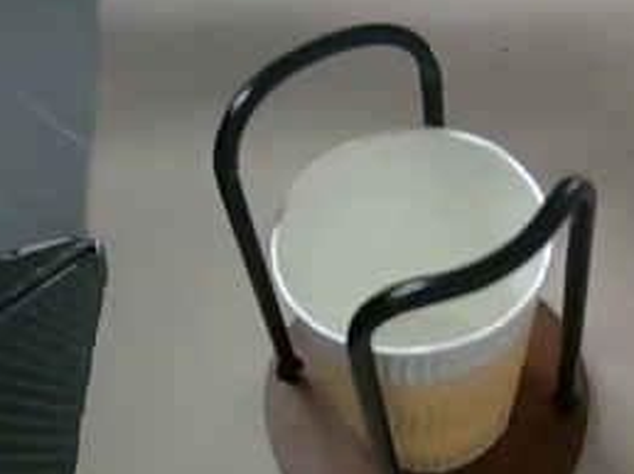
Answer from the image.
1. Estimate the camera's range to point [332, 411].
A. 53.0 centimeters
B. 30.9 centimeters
B
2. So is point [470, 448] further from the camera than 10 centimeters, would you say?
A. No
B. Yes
B
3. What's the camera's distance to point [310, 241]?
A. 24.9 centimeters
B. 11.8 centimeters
A
